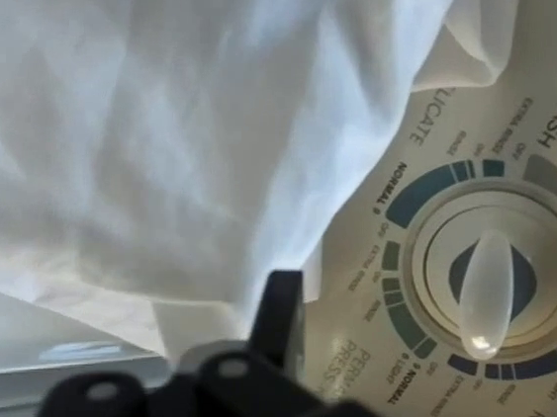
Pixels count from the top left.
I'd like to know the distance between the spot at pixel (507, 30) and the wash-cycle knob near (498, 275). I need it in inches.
3.2 in

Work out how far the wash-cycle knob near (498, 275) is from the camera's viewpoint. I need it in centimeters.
24.2 cm

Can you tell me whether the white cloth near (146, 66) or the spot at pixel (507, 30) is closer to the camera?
the white cloth near (146, 66)

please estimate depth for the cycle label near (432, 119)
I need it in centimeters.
25.8 cm

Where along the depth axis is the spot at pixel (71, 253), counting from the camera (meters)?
0.155 m

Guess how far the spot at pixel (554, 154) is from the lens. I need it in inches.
9.6 in

